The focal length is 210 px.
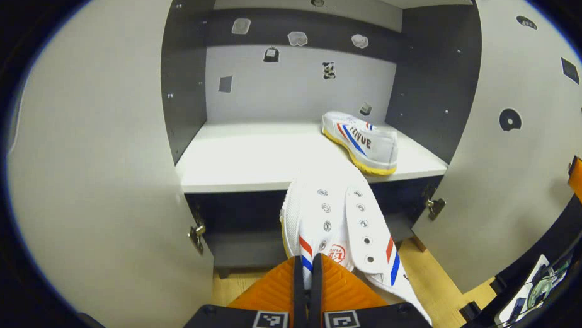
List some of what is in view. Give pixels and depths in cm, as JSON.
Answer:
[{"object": "low shelf", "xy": [244, 163], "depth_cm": 33.1}, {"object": "wooden floor", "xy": [433, 289], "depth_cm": 39.4}]

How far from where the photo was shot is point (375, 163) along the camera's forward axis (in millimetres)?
291

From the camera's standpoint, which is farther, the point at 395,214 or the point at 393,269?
the point at 395,214

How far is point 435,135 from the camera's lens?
0.390m

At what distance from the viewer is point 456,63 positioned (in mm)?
275

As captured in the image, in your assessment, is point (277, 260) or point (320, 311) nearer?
point (320, 311)

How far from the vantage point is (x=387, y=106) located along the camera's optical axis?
0.544 meters

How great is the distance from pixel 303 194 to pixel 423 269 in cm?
61.9

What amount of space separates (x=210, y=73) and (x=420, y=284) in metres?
0.886

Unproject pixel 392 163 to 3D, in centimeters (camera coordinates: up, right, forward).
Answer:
(0.1, 15.7, 28.5)

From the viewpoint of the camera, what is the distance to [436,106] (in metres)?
0.369

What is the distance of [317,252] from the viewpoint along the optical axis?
0.133 meters

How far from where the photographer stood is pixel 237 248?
0.415 m

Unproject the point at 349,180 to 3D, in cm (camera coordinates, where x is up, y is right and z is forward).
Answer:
(-1.8, 5.6, 18.7)

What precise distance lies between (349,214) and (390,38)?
1.804 ft

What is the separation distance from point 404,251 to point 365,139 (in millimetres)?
509

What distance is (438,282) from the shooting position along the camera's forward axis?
41.1 centimetres

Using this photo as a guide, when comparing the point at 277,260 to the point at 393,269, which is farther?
the point at 277,260
